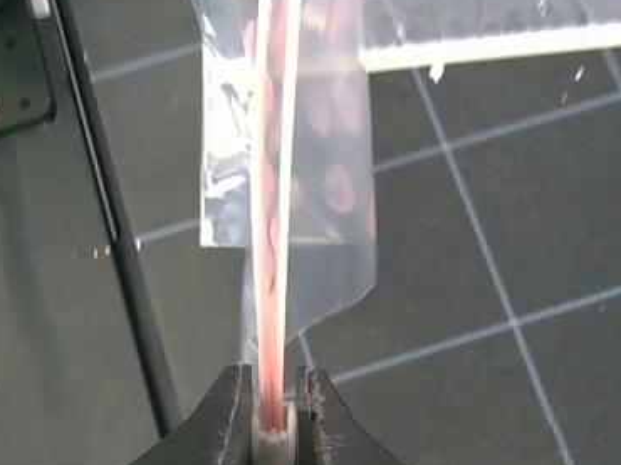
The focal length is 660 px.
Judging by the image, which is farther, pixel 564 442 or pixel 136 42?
pixel 136 42

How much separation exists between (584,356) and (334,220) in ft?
0.48

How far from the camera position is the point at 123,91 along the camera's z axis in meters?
0.38

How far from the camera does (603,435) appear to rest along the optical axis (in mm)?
325

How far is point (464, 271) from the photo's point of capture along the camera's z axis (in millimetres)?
350

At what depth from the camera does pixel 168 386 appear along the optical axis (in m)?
0.33

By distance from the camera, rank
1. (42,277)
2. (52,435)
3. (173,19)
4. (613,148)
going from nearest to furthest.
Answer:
(52,435) < (42,277) < (613,148) < (173,19)

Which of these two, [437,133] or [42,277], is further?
[437,133]

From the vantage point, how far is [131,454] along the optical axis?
0.32 metres

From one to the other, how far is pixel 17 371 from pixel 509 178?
28.2 centimetres

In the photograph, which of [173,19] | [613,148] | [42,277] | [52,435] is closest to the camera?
[52,435]

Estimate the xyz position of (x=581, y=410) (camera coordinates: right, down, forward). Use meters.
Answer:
(0.137, 0.090, 0.328)

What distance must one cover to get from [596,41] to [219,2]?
21.8 cm

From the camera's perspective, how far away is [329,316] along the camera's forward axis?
344 millimetres

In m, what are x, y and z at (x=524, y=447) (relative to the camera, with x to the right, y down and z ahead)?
(0.107, 0.108, 0.323)

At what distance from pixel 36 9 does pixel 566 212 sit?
32.7cm

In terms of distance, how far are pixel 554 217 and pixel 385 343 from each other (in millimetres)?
115

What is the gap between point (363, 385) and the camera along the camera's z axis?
33.3 cm

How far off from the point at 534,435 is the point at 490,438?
0.87 inches

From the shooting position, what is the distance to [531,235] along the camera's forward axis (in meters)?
0.36

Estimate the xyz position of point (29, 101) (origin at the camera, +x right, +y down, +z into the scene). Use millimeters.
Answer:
(-158, -73, 372)

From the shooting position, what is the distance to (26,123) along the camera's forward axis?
1.209 feet

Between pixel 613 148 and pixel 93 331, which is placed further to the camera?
pixel 613 148
